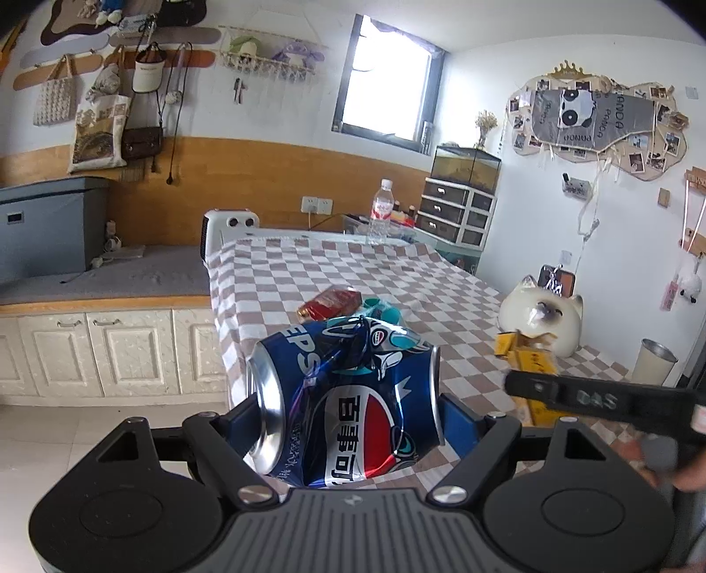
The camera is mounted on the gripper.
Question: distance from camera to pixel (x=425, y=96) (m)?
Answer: 1.65 m.

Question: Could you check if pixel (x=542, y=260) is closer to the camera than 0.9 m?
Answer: No.

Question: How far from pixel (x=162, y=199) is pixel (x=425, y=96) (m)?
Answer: 1.61 m.

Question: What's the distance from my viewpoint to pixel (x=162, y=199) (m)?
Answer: 1.29 m.

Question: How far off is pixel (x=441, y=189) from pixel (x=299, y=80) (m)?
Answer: 0.90 m.

